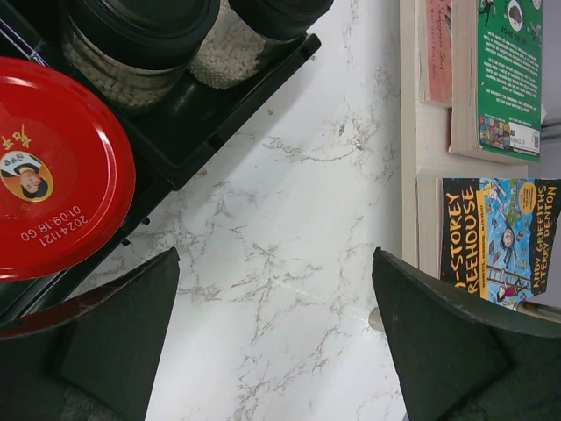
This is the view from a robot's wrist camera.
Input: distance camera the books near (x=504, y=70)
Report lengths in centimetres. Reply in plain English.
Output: The range from the camera to the books near (x=504, y=70) is 31.5 cm.
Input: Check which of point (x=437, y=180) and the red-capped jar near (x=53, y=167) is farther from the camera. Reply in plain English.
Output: Out of point (x=437, y=180) and the red-capped jar near (x=53, y=167), the one further from the camera is point (x=437, y=180).
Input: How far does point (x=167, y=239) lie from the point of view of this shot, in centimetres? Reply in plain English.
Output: The camera sees point (x=167, y=239) at a depth of 25.6 cm.
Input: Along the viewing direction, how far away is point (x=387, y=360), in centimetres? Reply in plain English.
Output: Point (x=387, y=360) lies at roughly 37.3 cm from the camera.
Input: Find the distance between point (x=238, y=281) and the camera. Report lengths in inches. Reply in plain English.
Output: Point (x=238, y=281) sits 11.2 in from the camera.
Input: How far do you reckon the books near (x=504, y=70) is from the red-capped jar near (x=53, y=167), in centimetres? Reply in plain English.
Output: Measured point to point, the books near (x=504, y=70) and the red-capped jar near (x=53, y=167) are 36.9 cm apart.
